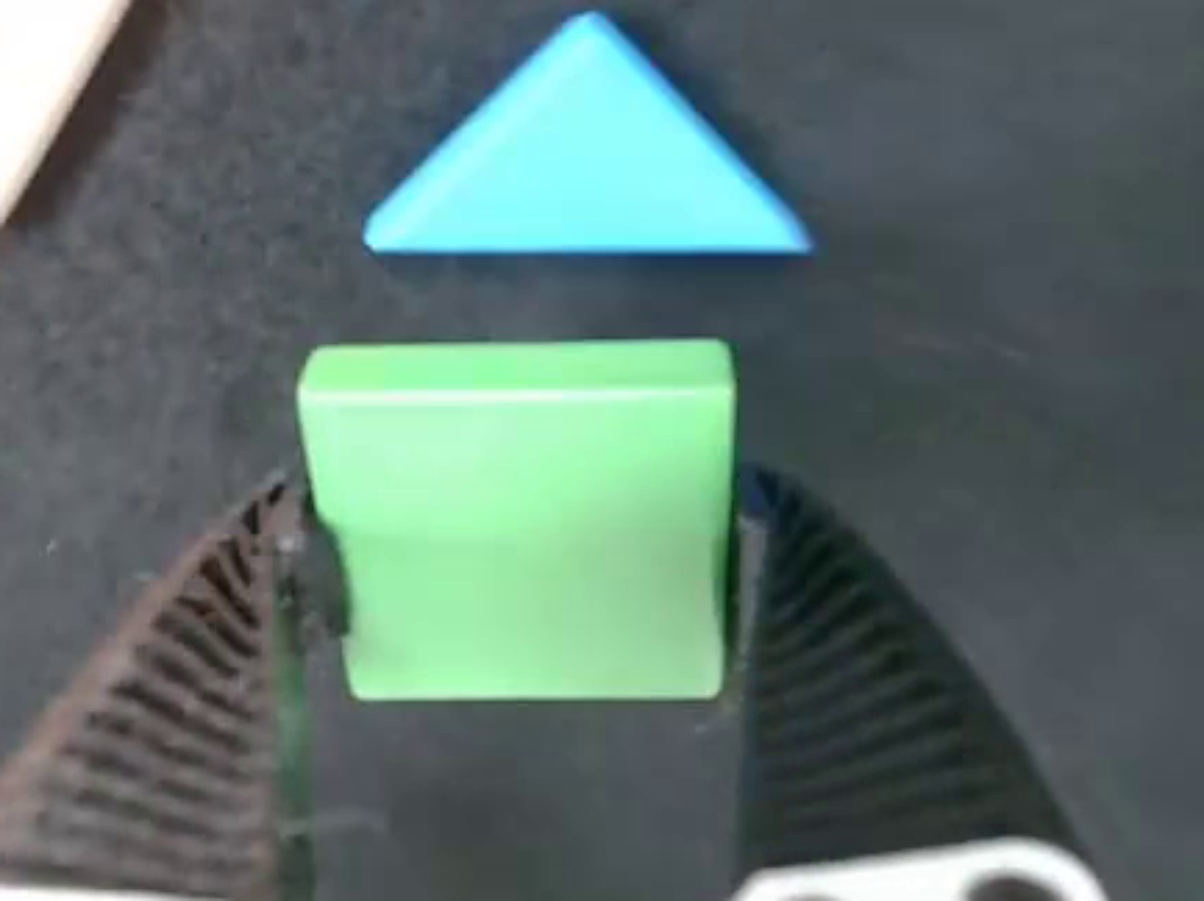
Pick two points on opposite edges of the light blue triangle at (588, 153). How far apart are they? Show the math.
Physical span ≈ 2.7 cm
Endpoints: (588, 12), (588, 254)
Span in pixels = 254 - 12 = 242 px
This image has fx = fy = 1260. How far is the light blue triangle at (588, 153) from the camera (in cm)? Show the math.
Distance = focal length × physical span / span in pixels = 1260 × 2.7 / 242 = 14.1 cm
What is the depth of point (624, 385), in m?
0.116
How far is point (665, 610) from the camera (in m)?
0.127
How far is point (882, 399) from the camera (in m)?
0.165
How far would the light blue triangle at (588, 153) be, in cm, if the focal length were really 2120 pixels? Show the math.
Distance = focal length × physical span / span in pixels = 2120 × 2.7 / 242 = 23.7 cm
